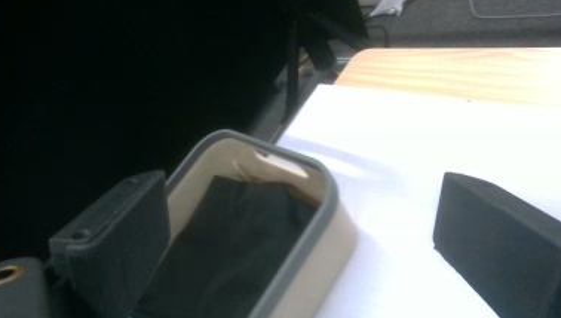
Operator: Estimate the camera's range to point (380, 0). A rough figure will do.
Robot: Roughly 167 centimetres.
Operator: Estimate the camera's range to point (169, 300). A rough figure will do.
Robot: Roughly 32 centimetres.
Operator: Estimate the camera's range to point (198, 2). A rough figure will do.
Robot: Roughly 107 centimetres.
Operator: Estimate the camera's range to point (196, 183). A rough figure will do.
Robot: Roughly 37 centimetres.
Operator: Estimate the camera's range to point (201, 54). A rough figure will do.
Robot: Roughly 114 centimetres.
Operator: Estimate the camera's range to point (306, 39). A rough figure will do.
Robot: Roughly 141 centimetres.
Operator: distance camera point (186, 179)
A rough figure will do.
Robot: Roughly 37 centimetres.
